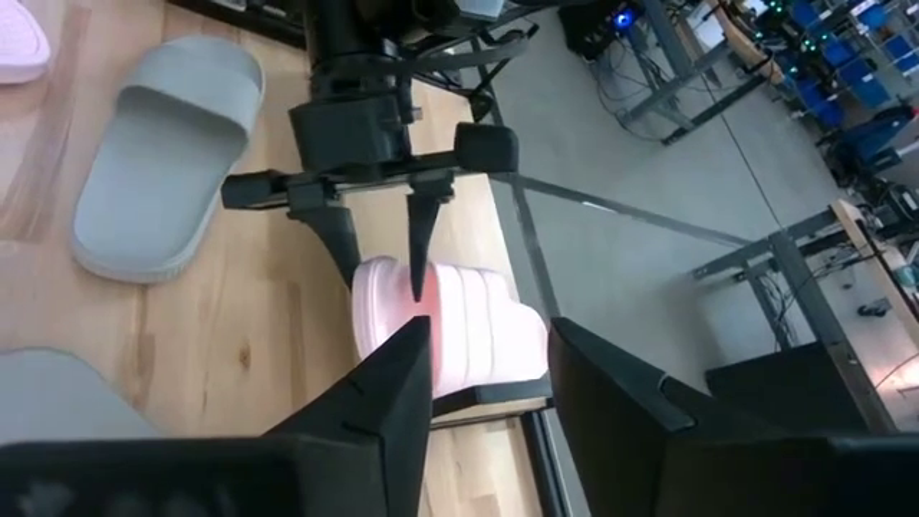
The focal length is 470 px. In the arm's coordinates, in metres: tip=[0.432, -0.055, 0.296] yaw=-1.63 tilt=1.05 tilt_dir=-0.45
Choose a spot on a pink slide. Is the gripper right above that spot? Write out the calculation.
Pink slide: at (470, 293)
Spot straight below the gripper: (228, 481)
Error right in the picture ≈ 0.087 m
Error up in the picture ≈ 0.097 m
Picture right, in the arm's axes = (cos(yaw), sin(yaw)) = (cos(-1.63), sin(-1.63)) = (-0.059, -0.998)
Picture up, in the arm's axes = (-sin(yaw), cos(yaw)) = (0.998, -0.059)
Move = error right × picture right + error up × picture up = 0.087 × (-0.059, -0.998) + 0.097 × (0.998, -0.059) = (0.092, -0.093) m
Target = tip + move = (0.432, -0.055) + (0.092, -0.093) = (0.524, -0.148) m
Length of the move = √(0.092² + (-0.093)²) = 0.131 m
Lined up (within 0.02 m)? 0.131 ≥ 0.02, so no
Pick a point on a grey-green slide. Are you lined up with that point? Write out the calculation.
Grey-green slide: at (193, 92)
Spot straight below the gripper: (228, 481)
Error right in the picture ≈ -0.107 m
Error up in the picture ≈ 0.272 m
Picture right, in the arm's axes = (cos(yaw), sin(yaw)) = (cos(-1.63), sin(-1.63)) = (-0.059, -0.998)
Picture up, in the arm's axes = (-sin(yaw), cos(yaw)) = (0.998, -0.059)
Move = error right × picture right + error up × picture up = -0.107 × (-0.059, -0.998) + 0.272 × (0.998, -0.059) = (0.278, 0.091) m
Target = tip + move = (0.432, -0.055) + (0.278, 0.091) = (0.710, 0.036) m
Length of the move = √(0.278² + 0.091²) = 0.293 m
Lined up (within 0.02 m)? 0.293 ≥ 0.02, so no
